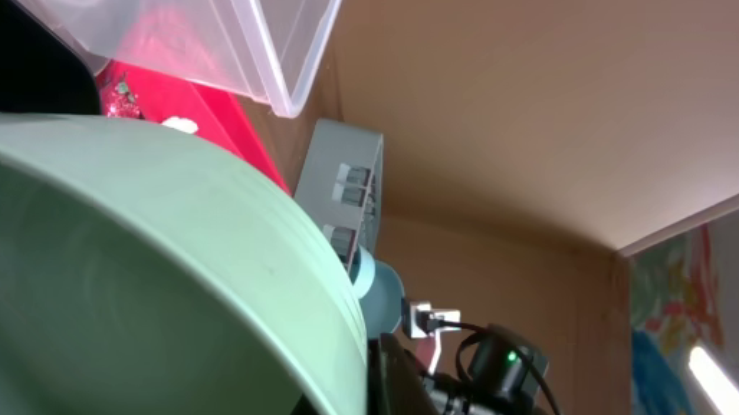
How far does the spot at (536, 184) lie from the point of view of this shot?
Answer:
93.0cm
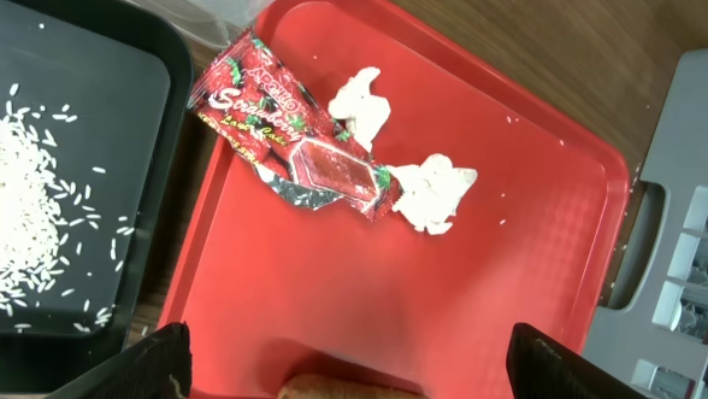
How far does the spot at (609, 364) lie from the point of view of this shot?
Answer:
40.9cm
